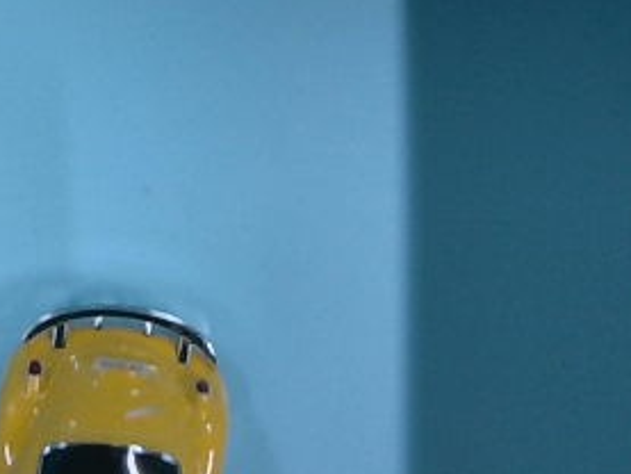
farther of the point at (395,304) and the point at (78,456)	point at (395,304)
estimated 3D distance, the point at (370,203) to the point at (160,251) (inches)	1.9
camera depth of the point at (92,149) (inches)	8.8
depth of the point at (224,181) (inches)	9.1
